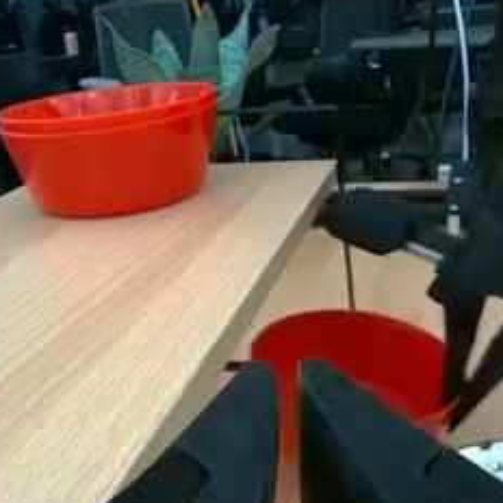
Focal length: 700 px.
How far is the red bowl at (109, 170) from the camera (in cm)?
37.3
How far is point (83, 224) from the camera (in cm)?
36.7
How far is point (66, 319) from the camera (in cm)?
25.5
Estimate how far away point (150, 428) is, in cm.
18.4
